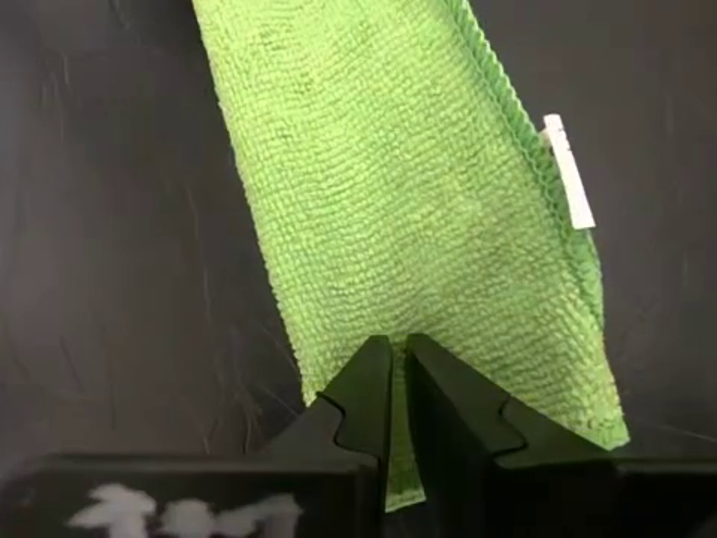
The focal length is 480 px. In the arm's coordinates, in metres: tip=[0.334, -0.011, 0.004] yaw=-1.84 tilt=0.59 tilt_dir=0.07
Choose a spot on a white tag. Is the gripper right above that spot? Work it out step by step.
White tag: pixel (566, 169)
Going straight down, the gripper lands at: (400, 356)
Offset right in the image ≈ 0.040 m
Offset up in the image ≈ 0.041 m
Image right, in the arm's axes = (cos(yaw), sin(yaw)) = (cos(-1.84), sin(-1.84)) = (-0.266, -0.964)
Image up, in the arm's axes = (-sin(yaw), cos(yaw)) = (0.964, -0.266)
Move = offset right × image right + offset up × image up = 0.040 × (-0.266, -0.964) + 0.041 × (0.964, -0.266) = (0.029, -0.049) m
Target = tip + move = (0.334, -0.011) + (0.029, -0.049) = (0.363, -0.060) m
Length of the move = √(0.029² + (-0.049)²) = 0.057 m
Lined up (within 0.02 m)? 0.057 ≥ 0.02, so no
